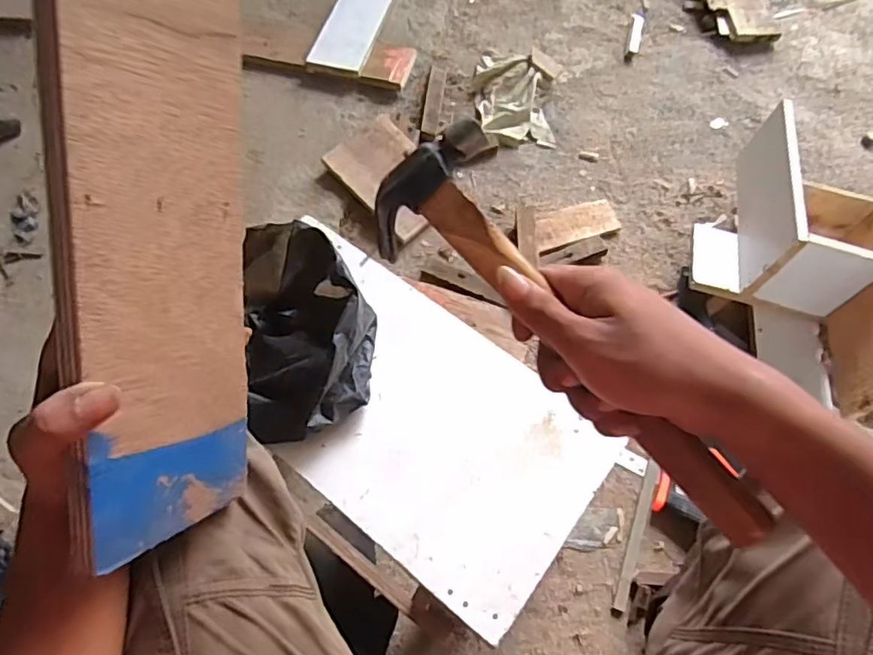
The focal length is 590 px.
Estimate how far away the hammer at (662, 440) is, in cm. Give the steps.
Opposite edges: (434, 139), (738, 545)
Real size parallel to the image plane ≈ 28.4 cm
Size in pixels = √((738 - 434)² + (545 - 139)²) = 507 px
Depth = focal length · real size / size in pixels = 590 · 28.4 / 507 = 33.0 cm
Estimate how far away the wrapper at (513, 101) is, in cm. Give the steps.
Opposite edges: (515, 54), (515, 147)
Real size parallel to the image plane ≈ 17.7 cm
Size in pixels = 147 - 54 = 93 px
Depth = focal length · real size / size in pixels = 590 · 17.7 / 93 = 112.3 cm
